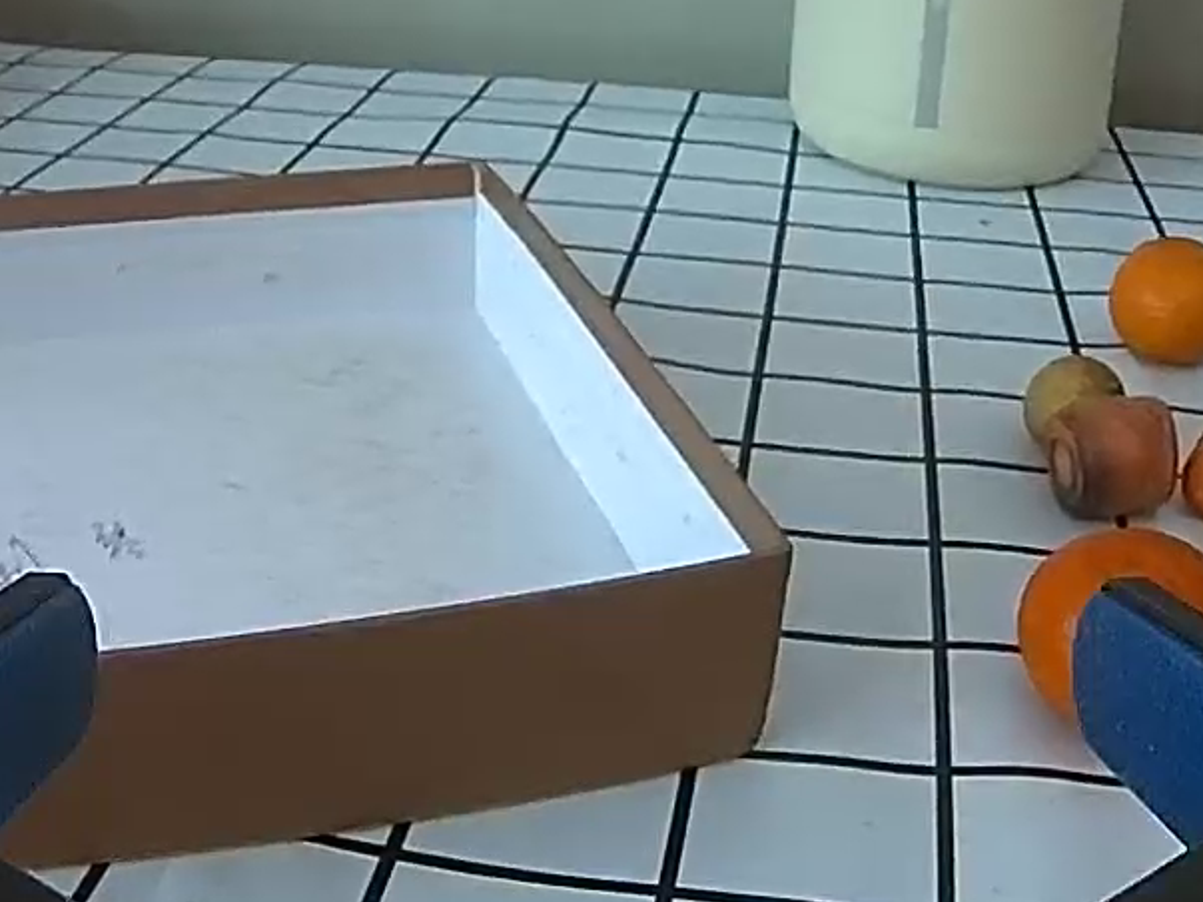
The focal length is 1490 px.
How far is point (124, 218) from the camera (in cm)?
40.2
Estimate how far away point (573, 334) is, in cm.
35.0
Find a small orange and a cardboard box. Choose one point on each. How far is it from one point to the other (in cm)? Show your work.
Small orange: pixel (1172, 296), depth ≈ 41.0 cm
Cardboard box: pixel (386, 511), depth ≈ 33.5 cm
Offset across the image ≈ 22.0 cm
Depth offset = 41.0 - 33.5 = 7.5 cm
Total distance = sqrt(offset across the image^2 + depth offset^2) = sqrt(22.0^2 + 7.5^2) = 23.2 cm
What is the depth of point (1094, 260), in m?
0.499
